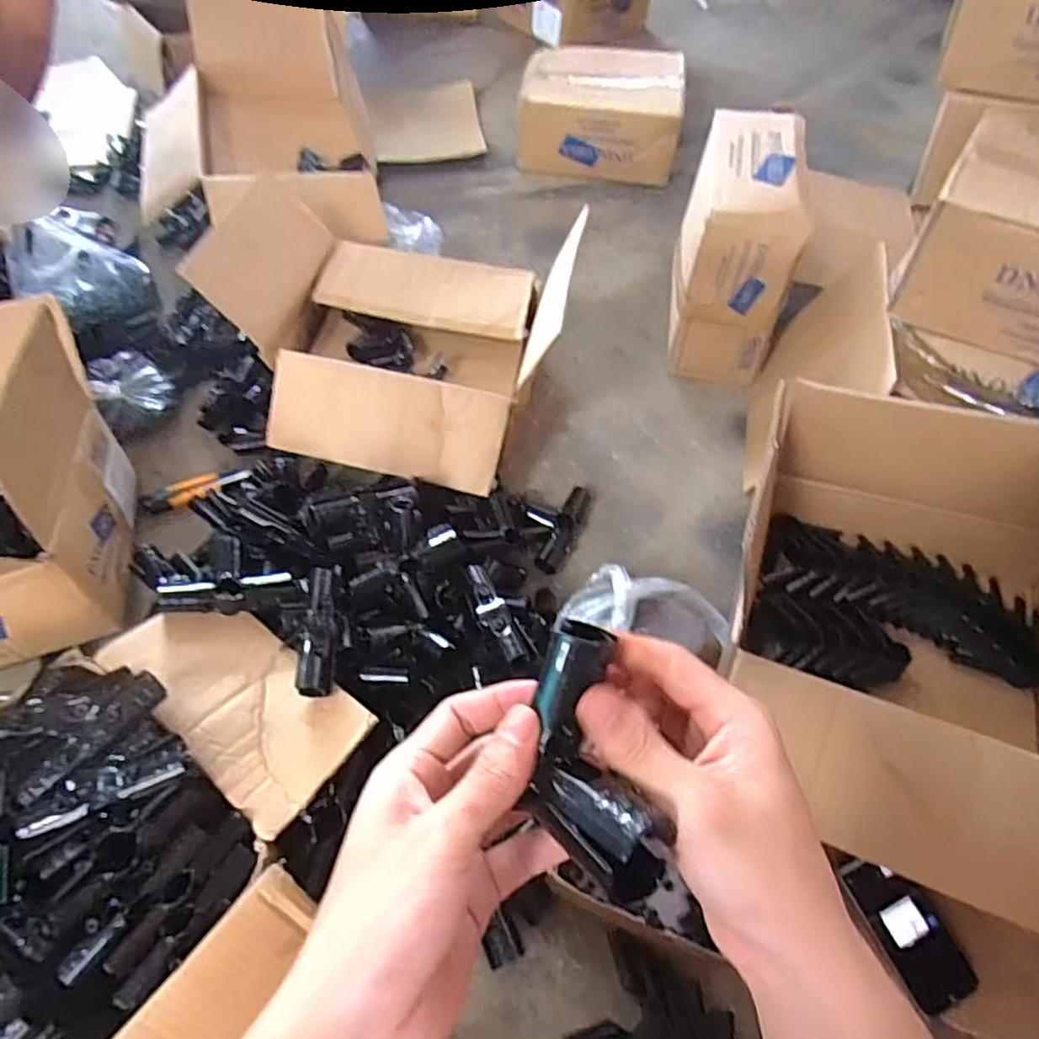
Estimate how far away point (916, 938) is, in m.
0.65
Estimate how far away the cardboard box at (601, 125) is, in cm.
144.1
